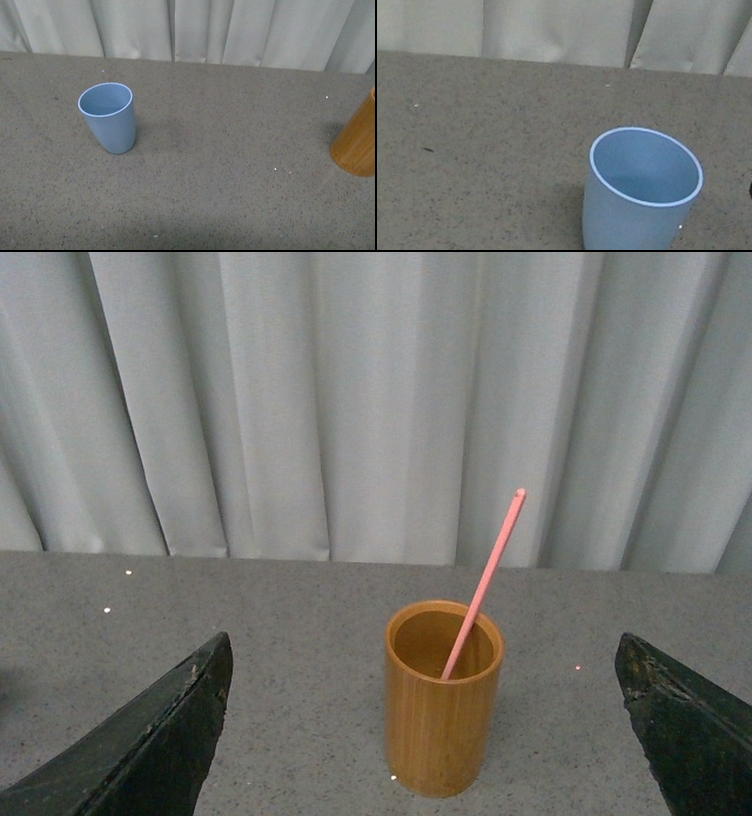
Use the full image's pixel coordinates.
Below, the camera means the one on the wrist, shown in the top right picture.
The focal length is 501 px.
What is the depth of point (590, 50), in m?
0.64
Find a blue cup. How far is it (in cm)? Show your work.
Location: (637, 203)
Opposite edges: (583, 198), (689, 210)
Size in pixels = sqrt((689 - 583)**2 + (210 - 198)**2) = 107 px
Physical size ~ 7.4 cm
Depth = focal length * physical size / size in pixels = 501 * 7.4 / 107 = 34.6 cm
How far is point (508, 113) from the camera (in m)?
0.56
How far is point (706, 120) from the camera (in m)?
0.58
